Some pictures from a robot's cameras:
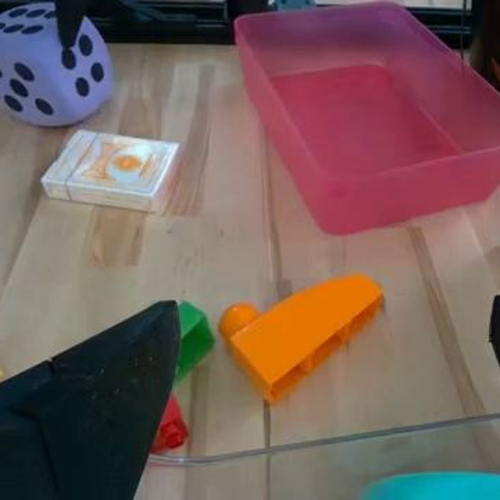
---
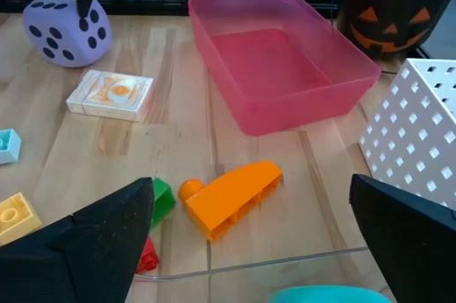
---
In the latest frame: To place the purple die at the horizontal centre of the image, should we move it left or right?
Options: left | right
right

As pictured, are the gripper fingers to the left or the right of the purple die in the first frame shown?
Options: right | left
right

